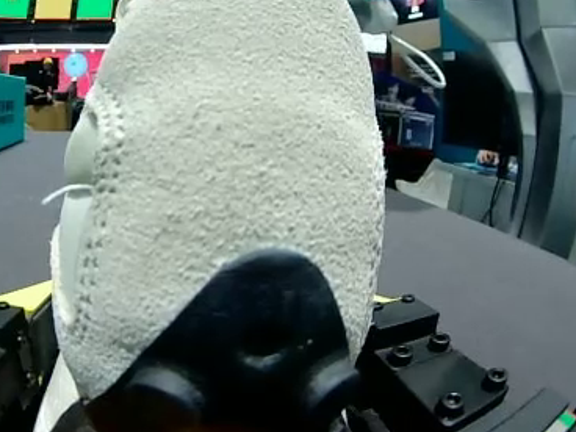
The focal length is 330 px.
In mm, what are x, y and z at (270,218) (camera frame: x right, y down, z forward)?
(-3, 0, 52)

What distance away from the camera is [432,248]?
0.882ft

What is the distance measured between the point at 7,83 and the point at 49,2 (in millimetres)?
5173

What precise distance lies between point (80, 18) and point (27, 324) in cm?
563.5

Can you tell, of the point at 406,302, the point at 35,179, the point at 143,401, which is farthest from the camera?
the point at 35,179

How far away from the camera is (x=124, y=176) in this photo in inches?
1.81

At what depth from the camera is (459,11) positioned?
20.62 inches

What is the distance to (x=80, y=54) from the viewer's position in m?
3.76

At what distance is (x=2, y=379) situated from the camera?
0.04 m

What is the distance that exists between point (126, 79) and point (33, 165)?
449mm

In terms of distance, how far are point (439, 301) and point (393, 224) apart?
143mm

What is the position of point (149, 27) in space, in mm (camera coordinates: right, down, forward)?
(-24, -34, 48)

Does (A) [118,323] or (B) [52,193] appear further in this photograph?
(B) [52,193]

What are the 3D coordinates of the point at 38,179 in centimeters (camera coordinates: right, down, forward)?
(-28.5, -3.5, 30.2)

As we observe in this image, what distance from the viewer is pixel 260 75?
0.05 meters

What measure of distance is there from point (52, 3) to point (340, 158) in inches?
226.67

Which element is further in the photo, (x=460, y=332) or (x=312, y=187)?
(x=460, y=332)

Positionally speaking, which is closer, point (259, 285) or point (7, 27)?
point (259, 285)

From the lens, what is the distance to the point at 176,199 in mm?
48

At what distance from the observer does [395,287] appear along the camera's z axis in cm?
19.8

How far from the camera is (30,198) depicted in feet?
0.80

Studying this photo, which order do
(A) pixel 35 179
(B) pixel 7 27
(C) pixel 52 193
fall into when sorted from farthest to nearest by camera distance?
(B) pixel 7 27, (A) pixel 35 179, (C) pixel 52 193
